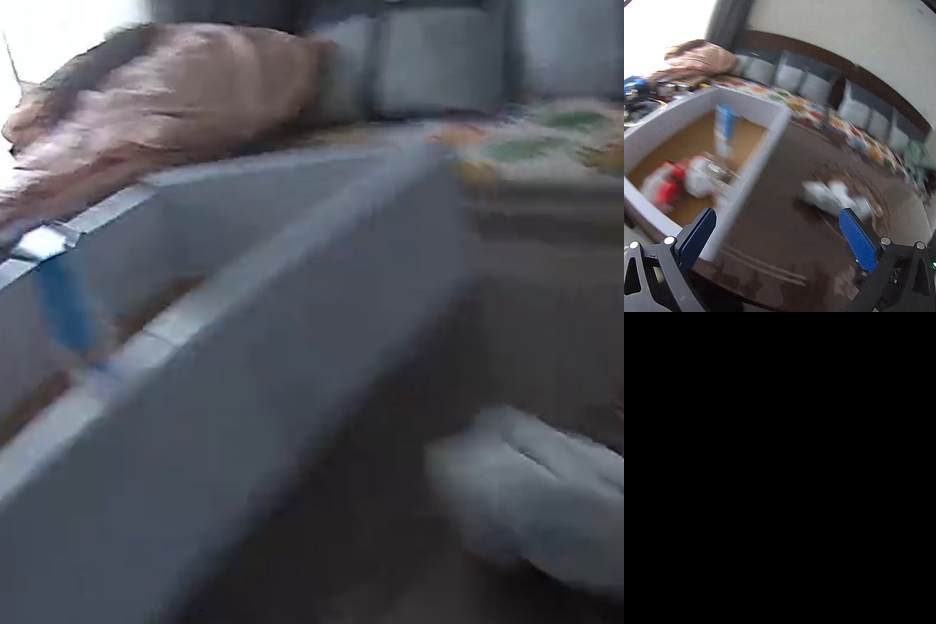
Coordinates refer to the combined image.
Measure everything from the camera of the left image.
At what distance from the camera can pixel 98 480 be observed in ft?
0.889

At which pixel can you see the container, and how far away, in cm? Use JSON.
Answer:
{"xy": [144, 477], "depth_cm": 28.9}

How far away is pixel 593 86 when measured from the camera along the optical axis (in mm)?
1282

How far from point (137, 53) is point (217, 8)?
28.9 cm

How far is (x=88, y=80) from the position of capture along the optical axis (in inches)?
62.17

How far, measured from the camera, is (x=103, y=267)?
632mm

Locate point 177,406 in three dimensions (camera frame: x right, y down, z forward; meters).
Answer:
(-0.058, 0.039, 0.304)

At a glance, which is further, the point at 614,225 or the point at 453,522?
the point at 614,225

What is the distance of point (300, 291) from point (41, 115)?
1386mm

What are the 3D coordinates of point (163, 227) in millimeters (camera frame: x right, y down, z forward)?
(-143, -84, 684)

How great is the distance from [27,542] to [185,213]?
460 millimetres

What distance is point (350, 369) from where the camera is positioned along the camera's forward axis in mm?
406

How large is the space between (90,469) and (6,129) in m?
1.595

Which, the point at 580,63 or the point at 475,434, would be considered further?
the point at 580,63

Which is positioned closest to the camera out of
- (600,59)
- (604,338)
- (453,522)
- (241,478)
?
(453,522)

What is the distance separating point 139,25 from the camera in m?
1.753

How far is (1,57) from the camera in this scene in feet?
6.244

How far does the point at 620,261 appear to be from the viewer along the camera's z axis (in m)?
0.485
